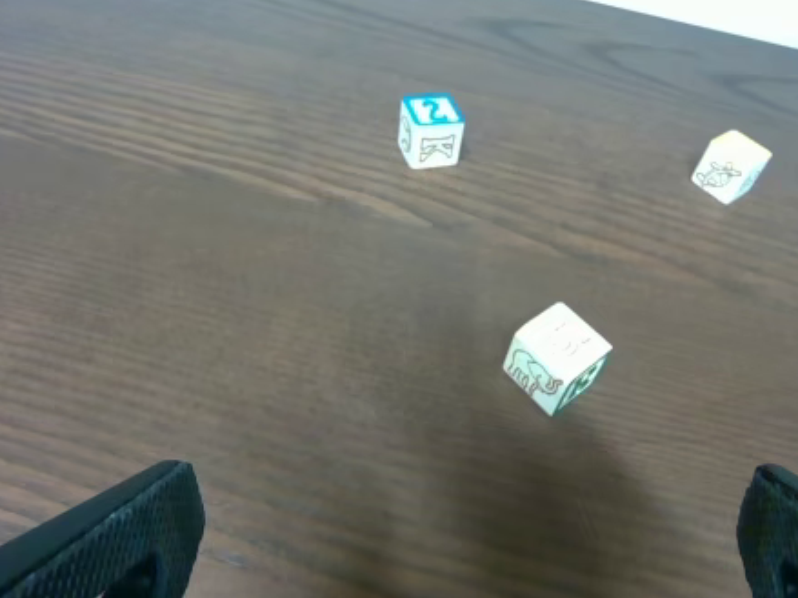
the cube at x=557, y=357 lateral position vs fingertips: 37 millimetres right
jaw tips to the cube at x=557, y=357 forward along the gripper's pointing direction: 128 millimetres
